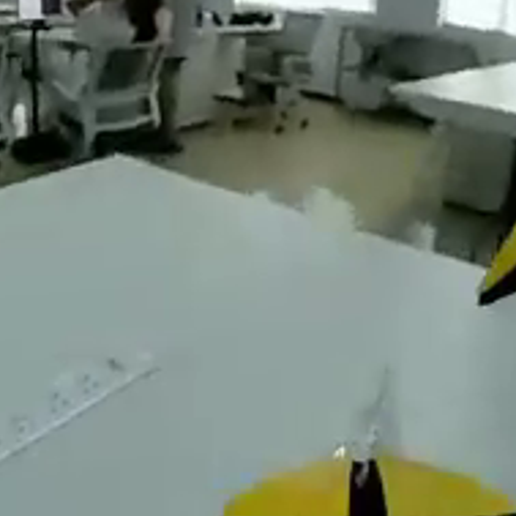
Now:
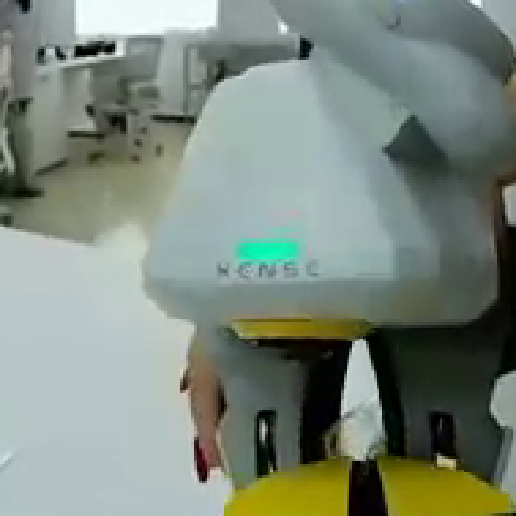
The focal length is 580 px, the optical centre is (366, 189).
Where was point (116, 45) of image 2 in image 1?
[273, 17]
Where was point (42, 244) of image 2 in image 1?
[197, 187]
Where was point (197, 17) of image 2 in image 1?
[355, 1]
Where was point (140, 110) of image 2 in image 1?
[291, 83]
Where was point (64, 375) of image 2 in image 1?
[211, 307]
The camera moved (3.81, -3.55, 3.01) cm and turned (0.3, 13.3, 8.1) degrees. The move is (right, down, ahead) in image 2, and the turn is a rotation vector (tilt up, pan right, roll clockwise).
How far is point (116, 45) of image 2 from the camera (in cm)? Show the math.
Match in image 1: (273, 17)
Lens distortion: too large to triangulate
Depth by eye ≈ 454.4 cm
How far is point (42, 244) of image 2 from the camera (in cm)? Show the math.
Match in image 1: (197, 187)
Lens distortion: too large to triangulate
Depth by eye ≈ 93.3 cm
